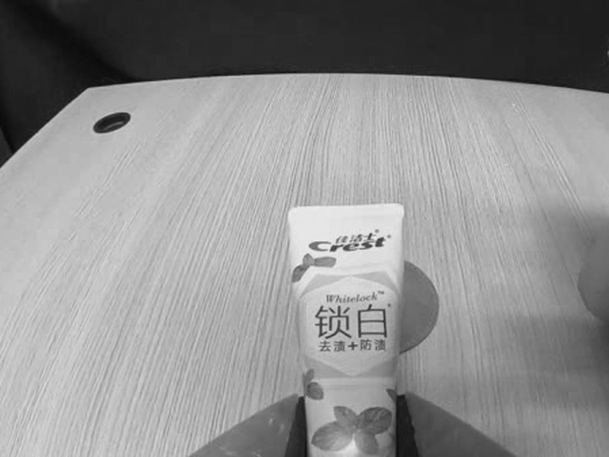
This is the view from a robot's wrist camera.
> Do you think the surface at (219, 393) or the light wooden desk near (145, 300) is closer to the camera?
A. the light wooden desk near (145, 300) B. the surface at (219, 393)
B
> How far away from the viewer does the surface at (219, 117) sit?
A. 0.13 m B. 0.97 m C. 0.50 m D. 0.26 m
C
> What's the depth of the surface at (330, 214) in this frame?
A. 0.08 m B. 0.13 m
B
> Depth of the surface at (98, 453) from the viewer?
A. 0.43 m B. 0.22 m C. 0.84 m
B
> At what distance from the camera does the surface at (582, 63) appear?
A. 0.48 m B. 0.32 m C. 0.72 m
A
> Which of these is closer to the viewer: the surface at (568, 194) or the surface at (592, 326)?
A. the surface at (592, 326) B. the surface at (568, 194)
A
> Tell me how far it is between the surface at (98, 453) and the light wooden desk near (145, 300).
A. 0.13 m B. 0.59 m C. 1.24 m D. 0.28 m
A
